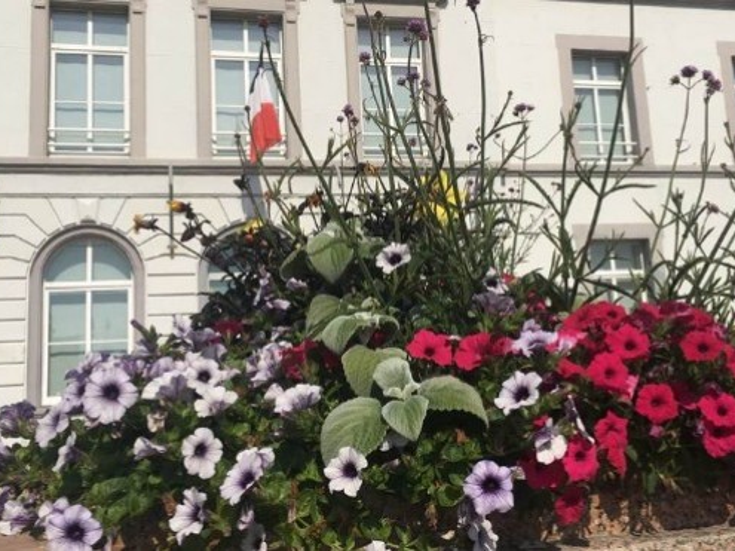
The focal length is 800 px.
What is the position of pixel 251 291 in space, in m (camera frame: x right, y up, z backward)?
(-0.37, -0.05, -2.58)

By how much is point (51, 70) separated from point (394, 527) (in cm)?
1039

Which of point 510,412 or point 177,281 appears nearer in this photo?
point 510,412

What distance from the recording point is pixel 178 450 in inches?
64.3

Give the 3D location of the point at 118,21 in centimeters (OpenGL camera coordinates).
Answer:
(-336, 343, -1096)

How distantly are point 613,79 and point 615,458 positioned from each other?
12179mm

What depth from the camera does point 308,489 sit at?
1634mm

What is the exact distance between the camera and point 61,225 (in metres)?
10.1

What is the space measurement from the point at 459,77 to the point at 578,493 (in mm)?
10315

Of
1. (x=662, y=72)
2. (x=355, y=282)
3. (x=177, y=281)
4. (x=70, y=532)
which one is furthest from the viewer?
(x=662, y=72)

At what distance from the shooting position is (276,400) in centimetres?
172

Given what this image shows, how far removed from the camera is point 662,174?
12078mm

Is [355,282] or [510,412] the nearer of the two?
[510,412]

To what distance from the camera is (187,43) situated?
1084 cm

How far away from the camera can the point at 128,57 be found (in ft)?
35.4

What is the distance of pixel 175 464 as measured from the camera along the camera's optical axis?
1.65 m

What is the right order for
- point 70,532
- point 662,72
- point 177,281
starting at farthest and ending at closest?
point 662,72 > point 177,281 > point 70,532

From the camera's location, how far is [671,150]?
481 inches

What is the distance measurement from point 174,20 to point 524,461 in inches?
408

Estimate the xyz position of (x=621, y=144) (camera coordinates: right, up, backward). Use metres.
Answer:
(3.98, 2.05, -12.39)

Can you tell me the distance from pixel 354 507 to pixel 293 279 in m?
0.90

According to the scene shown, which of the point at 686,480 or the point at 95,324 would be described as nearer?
the point at 686,480

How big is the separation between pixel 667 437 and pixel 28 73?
1030 centimetres
